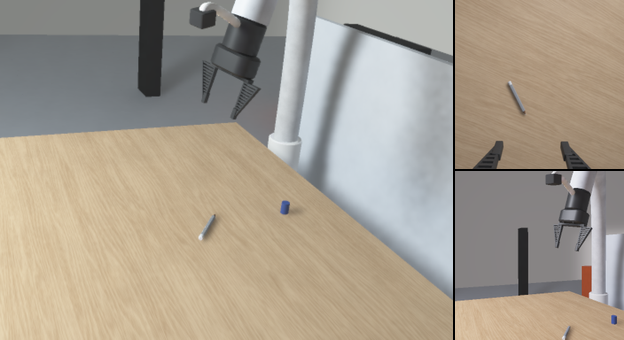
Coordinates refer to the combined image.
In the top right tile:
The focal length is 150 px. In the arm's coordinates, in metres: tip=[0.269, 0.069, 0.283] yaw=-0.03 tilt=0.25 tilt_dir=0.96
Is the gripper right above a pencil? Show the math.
Pencil: at (516, 97)
Going straight down, the gripper lands at: (519, 99)
Offset right in the picture ≈ -0.006 m
Offset up in the picture ≈ 0.007 m
Picture right, in the arm's axes = (cos(yaw), sin(yaw)) = (cos(-0.03), sin(-0.03)) = (1.000, -0.030)
Picture up, in the arm's axes = (-sin(yaw), cos(yaw)) = (0.030, 1.000)
Move = offset right × picture right + offset up × picture up = -0.006 × (1.000, -0.030) + 0.007 × (0.030, 1.000) = (-0.006, 0.007) m
Target = tip + move = (0.269, 0.069) + (-0.006, 0.007) = (0.263, 0.076) m
Distance to move = √((-0.006)² + 0.007²) = 0.009 m
Lined up (within 0.02 m)? 0.009 < 0.02, so yes
